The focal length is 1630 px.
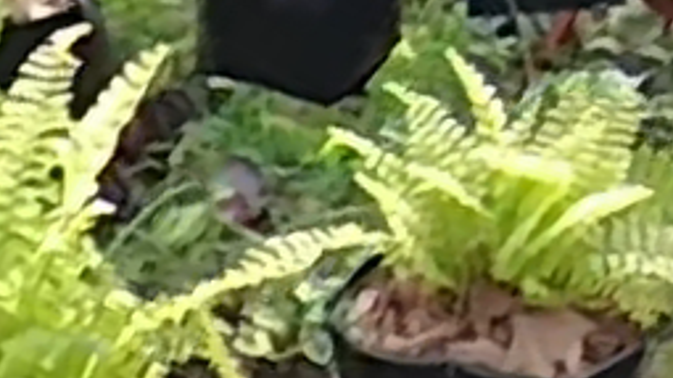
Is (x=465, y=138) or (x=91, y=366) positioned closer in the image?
(x=91, y=366)

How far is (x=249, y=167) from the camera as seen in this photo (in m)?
2.45

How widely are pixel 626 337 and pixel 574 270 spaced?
0.137ft

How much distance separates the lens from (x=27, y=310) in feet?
2.27

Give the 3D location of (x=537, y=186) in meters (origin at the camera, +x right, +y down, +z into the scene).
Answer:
(0.092, -0.001, 0.748)

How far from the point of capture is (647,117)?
2.49m

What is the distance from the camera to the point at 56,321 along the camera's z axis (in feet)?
2.37

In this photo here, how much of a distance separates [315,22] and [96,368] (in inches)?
23.83

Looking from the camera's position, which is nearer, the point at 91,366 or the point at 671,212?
the point at 91,366

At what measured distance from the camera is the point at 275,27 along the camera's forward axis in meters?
1.27

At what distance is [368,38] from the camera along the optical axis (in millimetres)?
1298

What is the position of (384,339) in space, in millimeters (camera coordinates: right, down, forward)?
(24, 75, 812)

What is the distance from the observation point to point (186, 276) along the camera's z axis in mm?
2200

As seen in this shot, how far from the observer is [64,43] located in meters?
0.75

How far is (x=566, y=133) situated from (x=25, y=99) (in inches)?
9.91

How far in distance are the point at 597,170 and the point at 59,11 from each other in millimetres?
521

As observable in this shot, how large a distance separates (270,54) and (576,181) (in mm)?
588

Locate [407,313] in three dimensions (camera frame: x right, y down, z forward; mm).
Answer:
(36, 63, 829)

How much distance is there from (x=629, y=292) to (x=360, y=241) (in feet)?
0.44

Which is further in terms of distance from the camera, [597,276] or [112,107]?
[597,276]

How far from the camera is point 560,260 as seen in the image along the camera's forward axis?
773 mm
